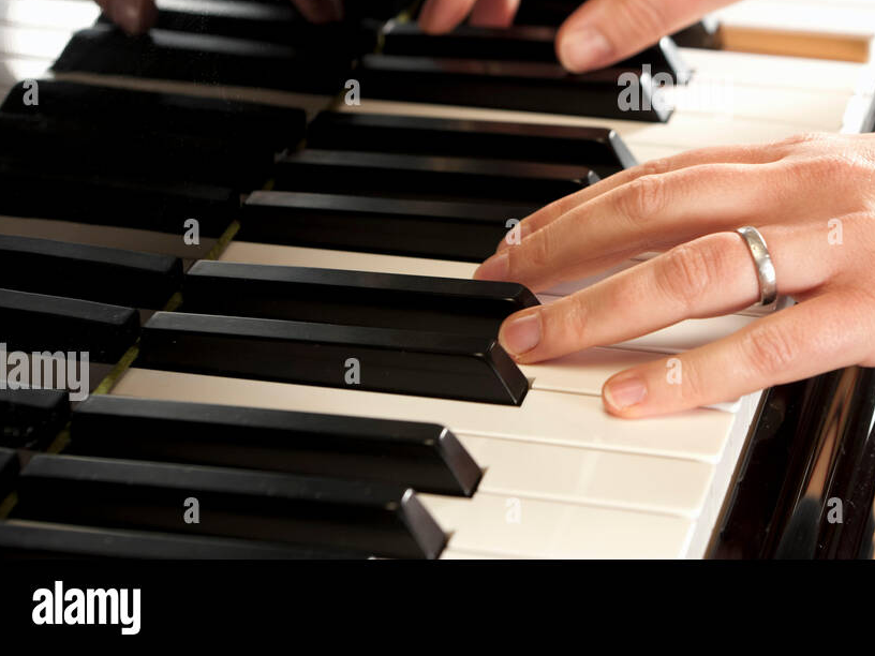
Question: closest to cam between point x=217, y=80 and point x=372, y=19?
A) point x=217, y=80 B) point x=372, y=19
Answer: A

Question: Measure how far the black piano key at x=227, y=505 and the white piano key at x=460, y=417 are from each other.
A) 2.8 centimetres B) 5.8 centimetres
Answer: B

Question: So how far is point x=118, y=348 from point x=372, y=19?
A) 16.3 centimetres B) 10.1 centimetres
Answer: A

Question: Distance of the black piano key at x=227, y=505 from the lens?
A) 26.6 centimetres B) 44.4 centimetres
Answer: B

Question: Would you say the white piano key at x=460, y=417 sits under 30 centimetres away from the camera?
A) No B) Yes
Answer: A

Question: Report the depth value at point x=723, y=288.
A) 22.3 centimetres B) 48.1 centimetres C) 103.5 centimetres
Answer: B

